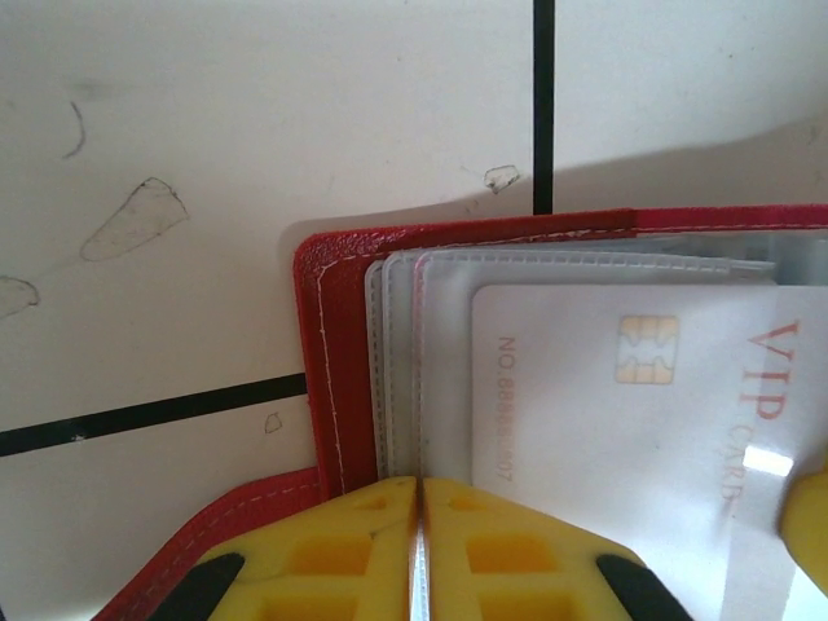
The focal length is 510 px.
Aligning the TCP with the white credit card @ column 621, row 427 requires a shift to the right.
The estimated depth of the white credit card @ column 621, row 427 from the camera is 4 inches.
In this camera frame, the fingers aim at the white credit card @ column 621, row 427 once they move up.
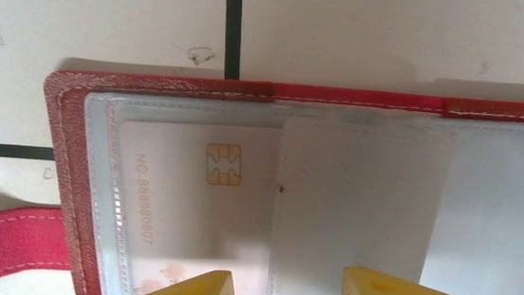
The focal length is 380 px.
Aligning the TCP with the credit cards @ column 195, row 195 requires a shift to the left.
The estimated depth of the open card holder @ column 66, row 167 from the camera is 4 inches.
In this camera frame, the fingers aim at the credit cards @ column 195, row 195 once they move up.
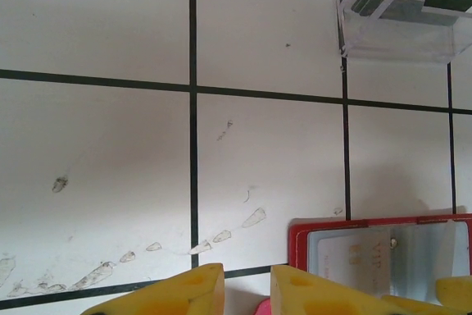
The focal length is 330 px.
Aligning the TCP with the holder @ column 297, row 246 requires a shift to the right.
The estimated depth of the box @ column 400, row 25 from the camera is 8 inches.
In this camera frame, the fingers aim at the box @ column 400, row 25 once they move up.
